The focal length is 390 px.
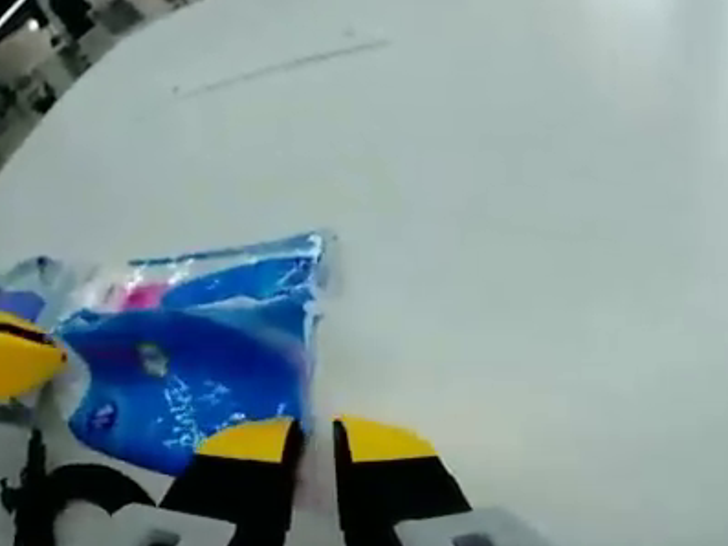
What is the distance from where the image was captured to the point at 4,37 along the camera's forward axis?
229.8 centimetres

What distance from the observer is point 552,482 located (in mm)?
102

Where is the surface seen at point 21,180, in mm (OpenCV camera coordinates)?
(-494, -124, 390)

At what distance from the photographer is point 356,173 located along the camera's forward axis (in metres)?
0.202

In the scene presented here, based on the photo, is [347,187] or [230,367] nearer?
[230,367]

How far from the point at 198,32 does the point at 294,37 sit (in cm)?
28.8

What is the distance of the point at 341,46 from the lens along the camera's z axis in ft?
0.991

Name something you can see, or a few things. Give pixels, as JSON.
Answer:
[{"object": "black cable", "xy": [50, 501]}]

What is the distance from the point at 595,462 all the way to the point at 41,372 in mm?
213

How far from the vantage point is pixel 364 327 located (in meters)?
0.152

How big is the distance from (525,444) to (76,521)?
19.6cm

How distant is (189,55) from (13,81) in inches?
175.79

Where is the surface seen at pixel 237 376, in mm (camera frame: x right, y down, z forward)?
(-47, 40, 139)

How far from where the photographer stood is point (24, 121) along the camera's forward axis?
2.847 meters

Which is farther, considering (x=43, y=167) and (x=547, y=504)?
(x=43, y=167)

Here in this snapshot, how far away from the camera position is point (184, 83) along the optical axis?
1.187 feet

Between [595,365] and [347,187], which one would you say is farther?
[347,187]

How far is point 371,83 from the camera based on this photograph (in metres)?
0.252
